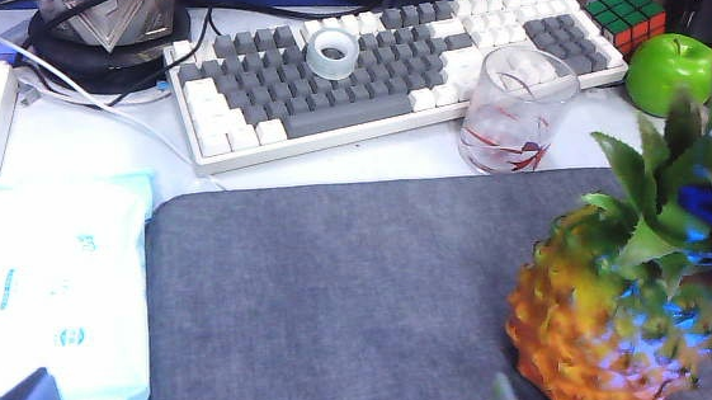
Query: Say someone nudges the pineapple straight toward the middle of the picture. Would it slide right or left?
Result: Left
Query: If this photo were flipped top to bottom, which half would the pineapple appear in, right or left?
Result: Right
